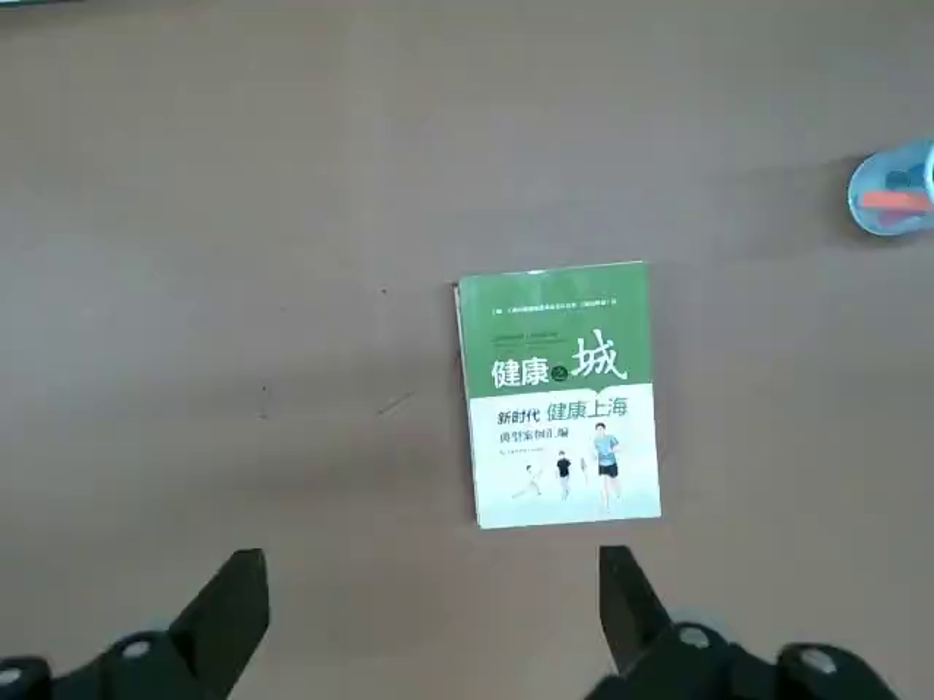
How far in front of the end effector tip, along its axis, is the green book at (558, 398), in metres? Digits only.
0.371
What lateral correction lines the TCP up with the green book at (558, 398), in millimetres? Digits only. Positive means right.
90
